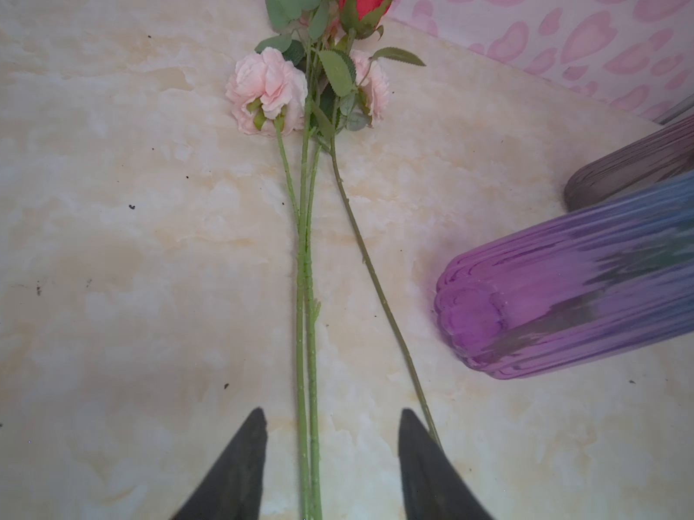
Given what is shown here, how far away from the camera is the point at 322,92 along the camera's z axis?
0.280 metres

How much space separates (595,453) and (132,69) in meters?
0.533

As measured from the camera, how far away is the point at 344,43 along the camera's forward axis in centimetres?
29.2

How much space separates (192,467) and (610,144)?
69.4cm

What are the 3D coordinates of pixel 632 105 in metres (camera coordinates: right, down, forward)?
(0.557, -0.283, 0.606)

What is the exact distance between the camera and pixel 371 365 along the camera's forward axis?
0.767ft

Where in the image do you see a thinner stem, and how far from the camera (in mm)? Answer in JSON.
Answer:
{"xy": [379, 293], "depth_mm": 258}

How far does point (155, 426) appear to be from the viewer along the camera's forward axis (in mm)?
173

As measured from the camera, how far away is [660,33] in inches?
19.53

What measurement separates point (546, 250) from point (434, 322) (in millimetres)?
109

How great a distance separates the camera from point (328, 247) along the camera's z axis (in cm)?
25.9

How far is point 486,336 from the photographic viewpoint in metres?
0.225

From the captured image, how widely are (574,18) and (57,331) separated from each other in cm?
72.7

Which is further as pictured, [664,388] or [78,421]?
[664,388]

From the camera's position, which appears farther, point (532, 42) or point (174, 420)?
point (532, 42)

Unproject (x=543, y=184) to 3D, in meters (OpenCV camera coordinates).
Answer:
(0.259, -0.093, 0.403)

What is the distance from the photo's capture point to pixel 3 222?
181 mm

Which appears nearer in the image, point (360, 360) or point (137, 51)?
point (360, 360)
